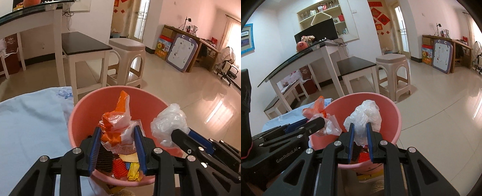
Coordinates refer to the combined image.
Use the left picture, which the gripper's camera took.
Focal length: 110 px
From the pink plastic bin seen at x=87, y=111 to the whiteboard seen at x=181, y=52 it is 87.3 in.
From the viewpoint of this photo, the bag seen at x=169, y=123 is 5.4 in away.
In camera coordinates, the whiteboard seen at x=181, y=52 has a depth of 72.0 in.
